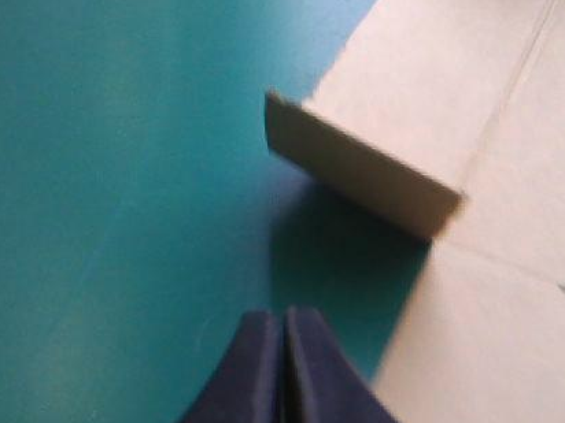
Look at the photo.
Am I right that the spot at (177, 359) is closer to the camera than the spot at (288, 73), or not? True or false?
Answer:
True
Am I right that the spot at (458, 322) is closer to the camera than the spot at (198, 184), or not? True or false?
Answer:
True
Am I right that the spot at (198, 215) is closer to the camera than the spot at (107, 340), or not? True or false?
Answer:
False
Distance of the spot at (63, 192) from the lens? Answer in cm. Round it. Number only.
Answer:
38
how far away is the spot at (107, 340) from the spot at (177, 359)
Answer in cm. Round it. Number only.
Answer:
4
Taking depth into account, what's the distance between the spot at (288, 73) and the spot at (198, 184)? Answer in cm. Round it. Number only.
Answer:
12
